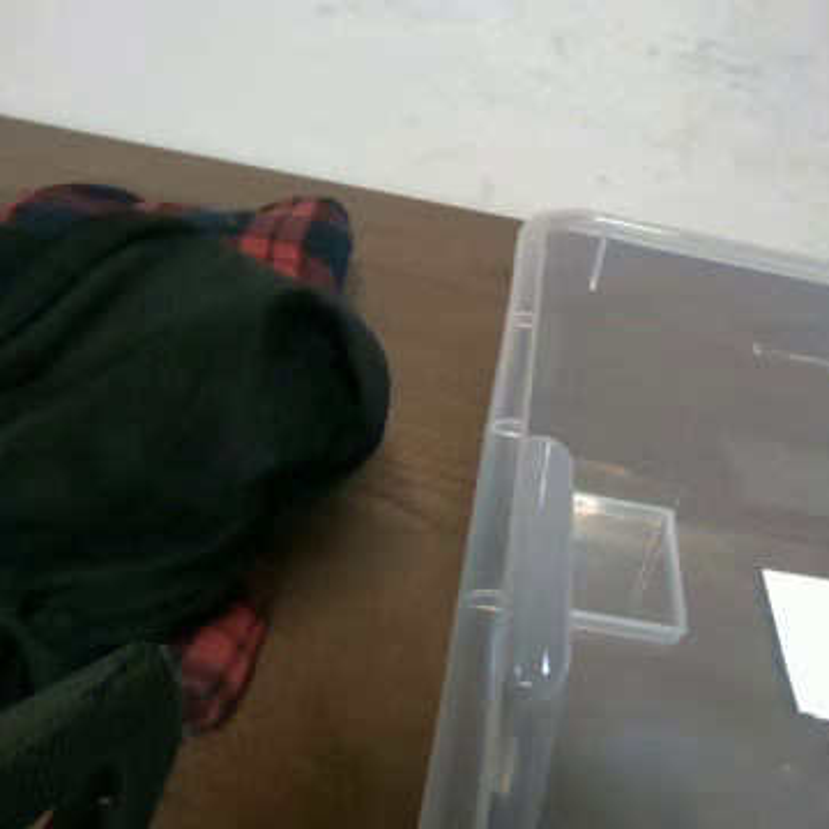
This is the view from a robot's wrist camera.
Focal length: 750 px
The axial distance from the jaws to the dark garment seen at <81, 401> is 0.14 m.
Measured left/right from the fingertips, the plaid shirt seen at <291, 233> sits 0.11 m left.
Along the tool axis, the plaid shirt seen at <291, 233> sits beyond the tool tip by 0.31 m.
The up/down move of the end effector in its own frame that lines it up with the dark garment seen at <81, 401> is 0.03 m down.
